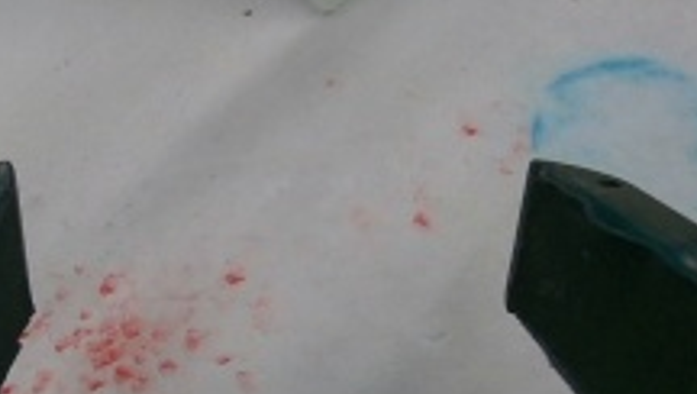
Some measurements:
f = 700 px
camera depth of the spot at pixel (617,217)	9.5 centimeters
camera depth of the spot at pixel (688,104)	18.0 centimeters
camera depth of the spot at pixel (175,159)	19.0 centimeters
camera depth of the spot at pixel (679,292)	8.4 centimeters
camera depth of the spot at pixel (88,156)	19.6 centimeters
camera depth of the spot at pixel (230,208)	17.8 centimeters
